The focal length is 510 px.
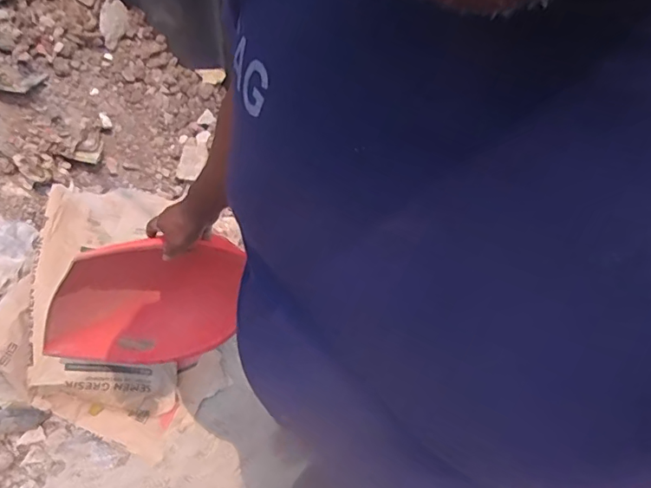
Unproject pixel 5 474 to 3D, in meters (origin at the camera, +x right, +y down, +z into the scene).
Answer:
(-0.861, 0.622, 1.247)

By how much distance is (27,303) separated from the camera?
4.081 ft

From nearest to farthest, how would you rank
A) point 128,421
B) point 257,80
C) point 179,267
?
point 257,80 < point 179,267 < point 128,421

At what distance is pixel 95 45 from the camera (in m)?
1.675

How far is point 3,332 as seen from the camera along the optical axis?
120.5 centimetres

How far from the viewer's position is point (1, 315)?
47.94 inches

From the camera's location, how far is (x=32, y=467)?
4.164 feet

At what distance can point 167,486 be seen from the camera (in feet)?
4.238

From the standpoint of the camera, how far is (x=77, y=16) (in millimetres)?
1633

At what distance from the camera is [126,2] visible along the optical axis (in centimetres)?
171.4

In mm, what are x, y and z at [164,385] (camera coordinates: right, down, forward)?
(-452, 393, 1364)

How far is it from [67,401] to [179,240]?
82.0 cm

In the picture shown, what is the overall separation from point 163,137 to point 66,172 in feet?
1.289

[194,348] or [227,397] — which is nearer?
[194,348]

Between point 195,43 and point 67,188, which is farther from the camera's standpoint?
point 195,43

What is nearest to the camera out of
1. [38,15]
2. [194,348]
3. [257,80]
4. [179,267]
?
[257,80]

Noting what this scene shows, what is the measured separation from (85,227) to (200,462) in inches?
29.27

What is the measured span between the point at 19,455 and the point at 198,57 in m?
1.412

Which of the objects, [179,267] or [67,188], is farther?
[67,188]

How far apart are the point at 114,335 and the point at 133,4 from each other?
1225mm

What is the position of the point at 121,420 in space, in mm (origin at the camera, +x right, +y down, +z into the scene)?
(-569, 492, 1343)

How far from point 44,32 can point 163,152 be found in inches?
20.65

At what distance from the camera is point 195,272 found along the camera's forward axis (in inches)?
40.98
